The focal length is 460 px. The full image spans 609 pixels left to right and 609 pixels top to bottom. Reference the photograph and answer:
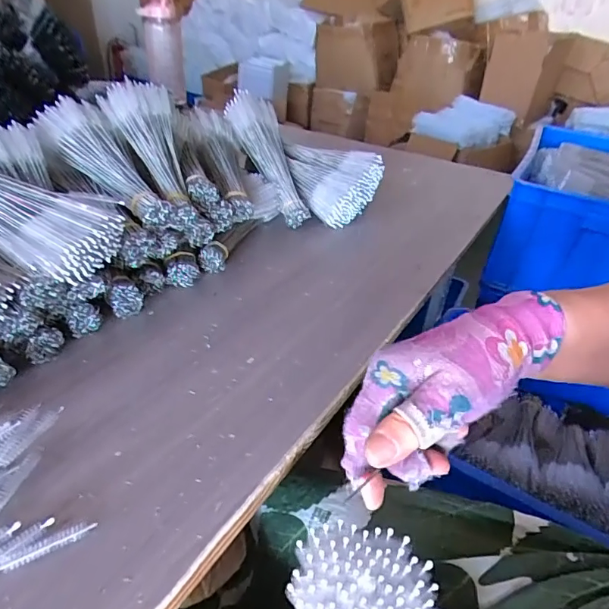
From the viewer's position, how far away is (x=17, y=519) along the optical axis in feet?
1.032

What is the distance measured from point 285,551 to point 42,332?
31.4 centimetres

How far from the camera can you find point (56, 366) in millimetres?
448

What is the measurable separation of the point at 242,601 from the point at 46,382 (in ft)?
1.023

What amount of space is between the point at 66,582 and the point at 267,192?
0.556 m

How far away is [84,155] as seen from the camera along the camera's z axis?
1.856 ft

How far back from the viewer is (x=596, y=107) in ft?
7.416

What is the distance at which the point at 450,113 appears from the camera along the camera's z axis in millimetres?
2252

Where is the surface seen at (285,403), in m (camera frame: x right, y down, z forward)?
(-0.017, 0.093, 0.433)

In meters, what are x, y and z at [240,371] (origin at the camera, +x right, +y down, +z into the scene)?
(-0.064, 0.067, 0.461)

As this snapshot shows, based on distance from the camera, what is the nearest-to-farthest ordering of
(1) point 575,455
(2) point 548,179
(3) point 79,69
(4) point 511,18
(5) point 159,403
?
(5) point 159,403 < (1) point 575,455 < (3) point 79,69 < (2) point 548,179 < (4) point 511,18

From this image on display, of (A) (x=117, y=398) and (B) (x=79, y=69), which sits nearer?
(A) (x=117, y=398)

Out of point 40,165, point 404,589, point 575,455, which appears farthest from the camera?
point 575,455

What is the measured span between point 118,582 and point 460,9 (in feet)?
8.540

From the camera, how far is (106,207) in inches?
18.73

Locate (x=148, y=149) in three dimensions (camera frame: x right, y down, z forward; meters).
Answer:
(-0.204, -0.202, 0.601)

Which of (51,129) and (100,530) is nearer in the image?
(100,530)

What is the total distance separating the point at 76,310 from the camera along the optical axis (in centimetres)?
47.5

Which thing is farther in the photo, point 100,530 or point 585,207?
point 585,207

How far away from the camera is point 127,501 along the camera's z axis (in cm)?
33.6

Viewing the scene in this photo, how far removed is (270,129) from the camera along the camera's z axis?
0.778 metres

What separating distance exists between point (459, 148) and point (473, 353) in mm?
2233

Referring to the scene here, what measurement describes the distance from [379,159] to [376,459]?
2.123ft
